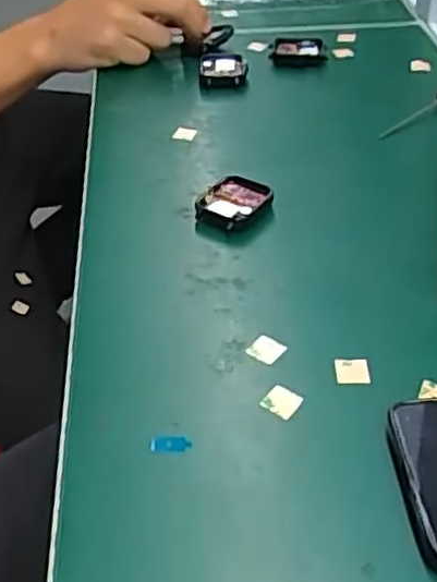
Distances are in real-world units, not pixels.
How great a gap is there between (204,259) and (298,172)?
11.1 cm

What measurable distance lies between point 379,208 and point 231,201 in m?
0.094

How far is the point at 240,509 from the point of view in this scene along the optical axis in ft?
0.995

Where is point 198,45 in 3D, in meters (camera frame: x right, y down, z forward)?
(-0.017, -0.215, 0.645)

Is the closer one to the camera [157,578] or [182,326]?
[157,578]

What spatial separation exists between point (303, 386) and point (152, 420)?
0.241 ft

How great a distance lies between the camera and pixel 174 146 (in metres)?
0.528

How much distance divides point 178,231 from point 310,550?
0.220 metres

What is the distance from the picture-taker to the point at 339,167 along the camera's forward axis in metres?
0.504

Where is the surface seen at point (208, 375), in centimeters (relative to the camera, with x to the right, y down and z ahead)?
(-0.5, 4.1, 35.8)

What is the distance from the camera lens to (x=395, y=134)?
1.763 feet

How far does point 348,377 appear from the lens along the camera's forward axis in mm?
358

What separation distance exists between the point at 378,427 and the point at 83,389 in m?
0.137

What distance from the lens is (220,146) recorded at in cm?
52.2

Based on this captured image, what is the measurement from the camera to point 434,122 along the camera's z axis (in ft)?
1.794

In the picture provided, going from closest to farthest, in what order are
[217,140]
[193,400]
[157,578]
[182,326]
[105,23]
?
[157,578] < [193,400] < [182,326] < [217,140] < [105,23]

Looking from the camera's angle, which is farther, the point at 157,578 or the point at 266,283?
the point at 266,283

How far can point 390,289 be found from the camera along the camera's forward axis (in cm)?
40.9

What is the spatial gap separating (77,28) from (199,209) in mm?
256

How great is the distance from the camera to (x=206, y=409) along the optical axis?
34.1cm

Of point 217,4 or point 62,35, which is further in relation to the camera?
point 217,4

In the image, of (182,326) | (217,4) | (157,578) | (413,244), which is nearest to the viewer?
(157,578)

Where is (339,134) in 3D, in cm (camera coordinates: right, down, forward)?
(8.8, -11.4, 54.2)
